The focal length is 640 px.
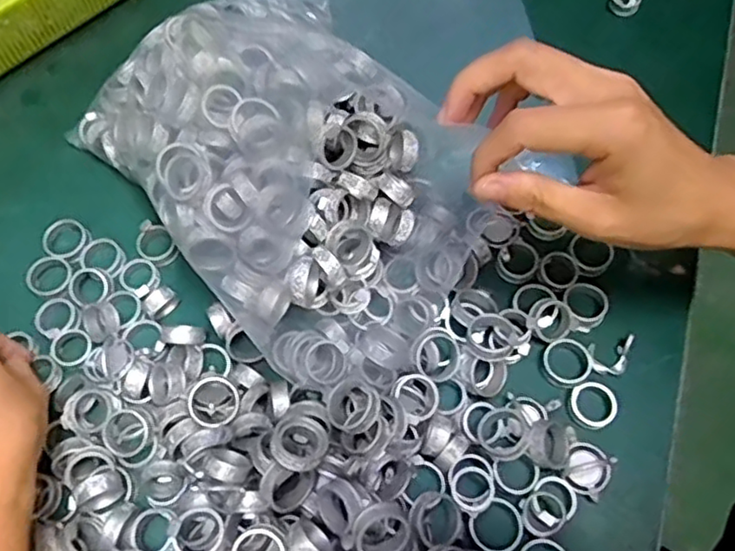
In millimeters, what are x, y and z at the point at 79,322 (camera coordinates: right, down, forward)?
(-176, 28, 388)

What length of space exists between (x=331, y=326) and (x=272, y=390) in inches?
1.93

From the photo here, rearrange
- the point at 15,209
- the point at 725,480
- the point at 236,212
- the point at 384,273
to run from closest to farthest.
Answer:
1. the point at 236,212
2. the point at 384,273
3. the point at 15,209
4. the point at 725,480

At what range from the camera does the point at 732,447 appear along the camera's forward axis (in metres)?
1.14

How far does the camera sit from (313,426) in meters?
0.32

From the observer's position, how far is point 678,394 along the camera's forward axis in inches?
14.37

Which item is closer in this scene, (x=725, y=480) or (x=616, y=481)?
(x=616, y=481)

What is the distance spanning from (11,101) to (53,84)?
0.03 metres

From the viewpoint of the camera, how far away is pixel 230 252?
0.34m

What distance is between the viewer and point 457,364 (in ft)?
1.19

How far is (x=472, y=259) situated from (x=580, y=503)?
0.482 ft

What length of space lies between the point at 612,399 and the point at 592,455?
3.5 centimetres

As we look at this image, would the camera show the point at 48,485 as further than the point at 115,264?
No

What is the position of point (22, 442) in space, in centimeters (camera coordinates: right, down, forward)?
(-15.6, 7.5, 29.0)

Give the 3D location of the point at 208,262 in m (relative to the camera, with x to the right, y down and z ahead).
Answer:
(-0.086, -0.007, 0.345)

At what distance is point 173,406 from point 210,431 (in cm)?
2.7

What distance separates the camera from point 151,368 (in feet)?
1.20

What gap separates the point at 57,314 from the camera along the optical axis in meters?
0.39

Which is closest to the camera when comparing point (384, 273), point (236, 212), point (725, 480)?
point (236, 212)

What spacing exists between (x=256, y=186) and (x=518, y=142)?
0.14m

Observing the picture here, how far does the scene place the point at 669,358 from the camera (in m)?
0.37

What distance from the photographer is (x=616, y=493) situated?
1.118 ft
